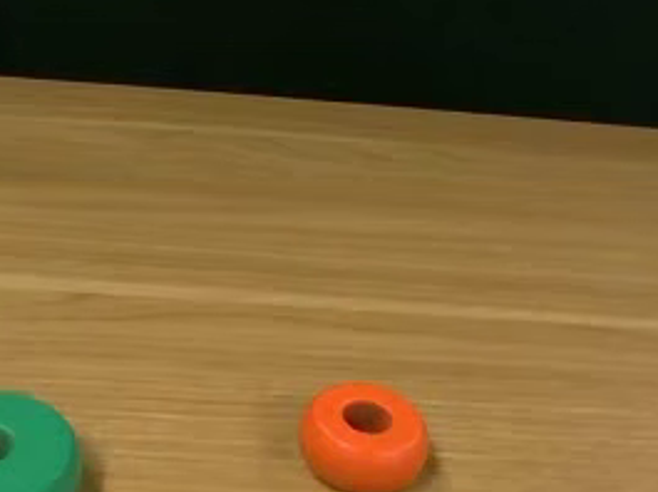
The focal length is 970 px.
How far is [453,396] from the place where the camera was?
383 millimetres

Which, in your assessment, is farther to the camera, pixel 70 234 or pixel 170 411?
pixel 70 234

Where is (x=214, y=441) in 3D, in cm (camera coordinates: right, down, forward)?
(-4.1, 6.9, 33.7)

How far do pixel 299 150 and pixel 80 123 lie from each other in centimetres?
12.6

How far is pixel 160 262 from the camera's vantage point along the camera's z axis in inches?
17.11

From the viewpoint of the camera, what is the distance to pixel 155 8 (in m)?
0.699

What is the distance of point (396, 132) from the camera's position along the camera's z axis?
0.600 meters

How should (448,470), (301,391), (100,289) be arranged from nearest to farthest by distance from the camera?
(448,470) < (301,391) < (100,289)

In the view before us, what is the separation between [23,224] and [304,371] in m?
0.159

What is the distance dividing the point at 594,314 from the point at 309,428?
179 millimetres

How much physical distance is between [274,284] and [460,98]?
364 millimetres

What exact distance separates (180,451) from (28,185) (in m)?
0.207

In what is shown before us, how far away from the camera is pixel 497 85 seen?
0.751 m

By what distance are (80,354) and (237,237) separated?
120 millimetres

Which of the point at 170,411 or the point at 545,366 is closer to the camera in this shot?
the point at 170,411

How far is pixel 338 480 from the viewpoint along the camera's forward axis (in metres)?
0.321

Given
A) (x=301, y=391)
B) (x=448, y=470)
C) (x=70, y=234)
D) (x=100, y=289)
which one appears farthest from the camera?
(x=70, y=234)

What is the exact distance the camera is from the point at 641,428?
1.265ft

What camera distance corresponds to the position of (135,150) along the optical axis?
53.0 cm

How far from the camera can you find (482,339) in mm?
421

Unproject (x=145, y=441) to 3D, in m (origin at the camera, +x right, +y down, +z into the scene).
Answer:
(-0.064, 0.069, 0.331)

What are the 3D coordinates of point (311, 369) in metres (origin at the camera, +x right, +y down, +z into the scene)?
(-0.007, 0.049, 0.383)
